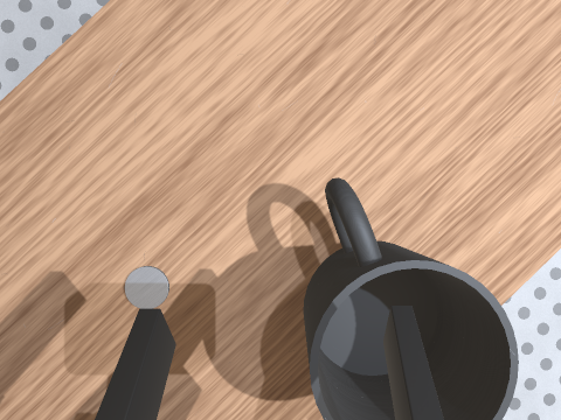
**Is it more than 5 in from the camera to the coin at pixel (146, 287)? (Y/N)**
Y

**Estimate the camera's range to the mug at pixel (442, 312). [inches]**
about 8.3 in

**What depth does the camera see the spot at pixel (123, 135) at (inches)?**
about 8.8 in

